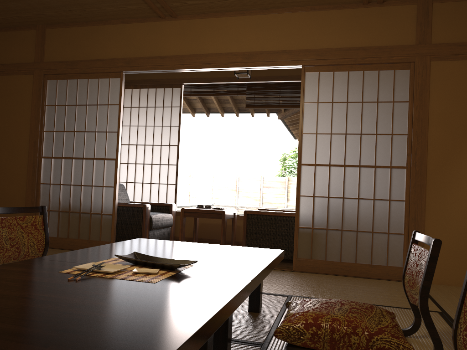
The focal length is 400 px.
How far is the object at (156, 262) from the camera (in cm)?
174.2
